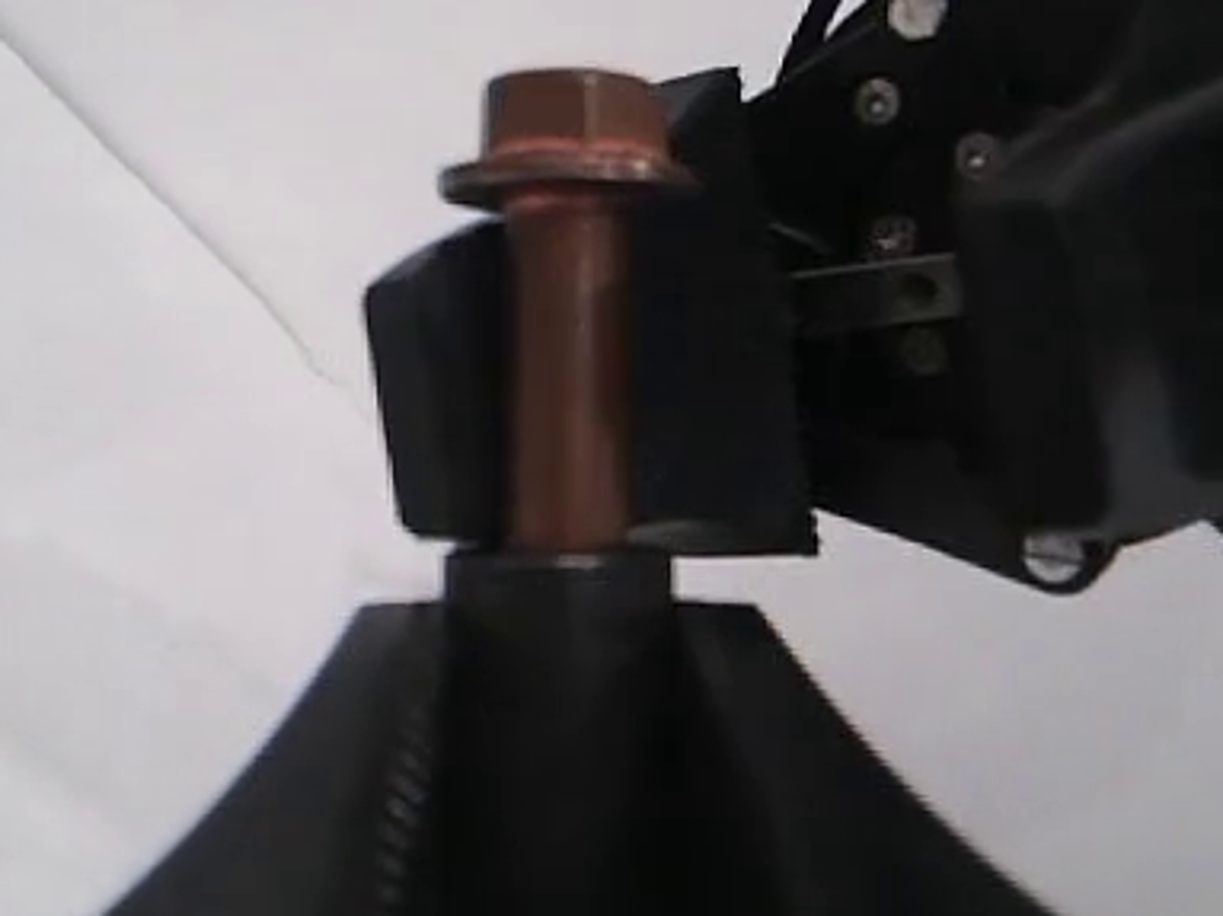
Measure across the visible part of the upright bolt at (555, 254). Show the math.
Real size ≈ 3.6 cm
Edge pixels: (508, 548), (586, 70)
Apparent size = sqrt((586 - 508)^2 + (548 - 70)^2) = 484 px
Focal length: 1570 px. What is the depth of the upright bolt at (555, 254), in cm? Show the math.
Distance from the camera = focal length * real size / apparent size = 1570 * 3.6 / 484 = 11.7 cm
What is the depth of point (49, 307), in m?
0.654
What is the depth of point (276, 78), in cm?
78.2
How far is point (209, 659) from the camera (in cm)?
54.5
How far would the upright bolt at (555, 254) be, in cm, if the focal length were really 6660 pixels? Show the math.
Distance from the camera = focal length * real size / apparent size = 6660 * 3.6 / 484 = 49.5 cm
